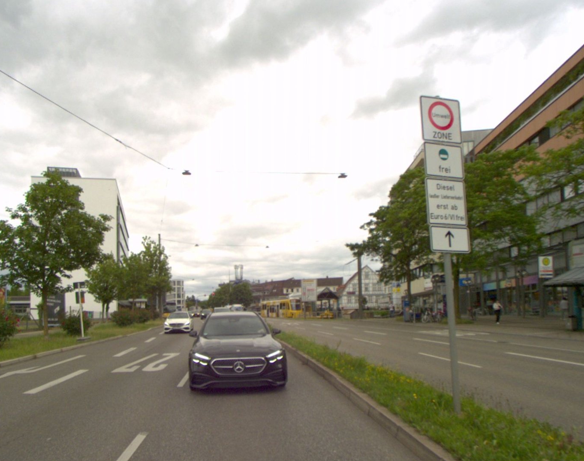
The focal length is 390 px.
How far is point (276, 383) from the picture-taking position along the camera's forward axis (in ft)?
24.5

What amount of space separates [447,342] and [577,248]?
53.2 feet

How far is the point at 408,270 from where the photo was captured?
38335 millimetres

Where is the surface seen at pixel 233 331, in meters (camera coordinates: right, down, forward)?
(-1.68, 2.83, 10.58)

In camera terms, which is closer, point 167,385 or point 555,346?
point 167,385

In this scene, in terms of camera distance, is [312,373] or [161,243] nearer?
[312,373]

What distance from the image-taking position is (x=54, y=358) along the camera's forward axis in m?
12.6

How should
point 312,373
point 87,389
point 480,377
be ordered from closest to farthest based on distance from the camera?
1. point 87,389
2. point 312,373
3. point 480,377

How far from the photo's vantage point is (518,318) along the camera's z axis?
117 feet

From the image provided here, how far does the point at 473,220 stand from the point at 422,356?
56.3ft

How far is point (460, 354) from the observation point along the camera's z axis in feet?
47.1

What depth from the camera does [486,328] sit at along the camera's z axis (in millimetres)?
26718

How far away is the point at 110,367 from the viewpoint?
10.5 meters

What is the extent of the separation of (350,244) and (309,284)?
15.1 m

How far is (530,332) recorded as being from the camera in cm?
2337

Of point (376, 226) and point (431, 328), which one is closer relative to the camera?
point (431, 328)

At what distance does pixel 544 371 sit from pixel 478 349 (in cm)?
544

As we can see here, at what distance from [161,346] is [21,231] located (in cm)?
781

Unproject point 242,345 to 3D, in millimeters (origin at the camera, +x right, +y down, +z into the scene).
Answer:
(-1112, 2484, 8110)

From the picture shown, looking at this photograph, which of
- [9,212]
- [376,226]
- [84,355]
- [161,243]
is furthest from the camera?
[161,243]

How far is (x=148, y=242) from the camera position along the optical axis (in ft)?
146

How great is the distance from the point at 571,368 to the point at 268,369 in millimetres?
9425

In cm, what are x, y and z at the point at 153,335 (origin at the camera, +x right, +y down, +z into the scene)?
(-876, 652, 2285)
